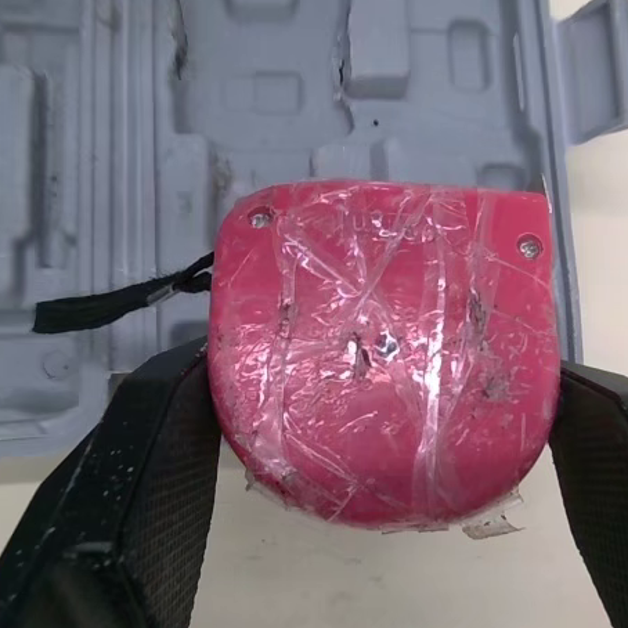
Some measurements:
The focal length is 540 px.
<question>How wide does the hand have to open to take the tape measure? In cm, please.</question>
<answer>5.5cm</answer>
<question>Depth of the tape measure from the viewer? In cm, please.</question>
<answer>8.3cm</answer>
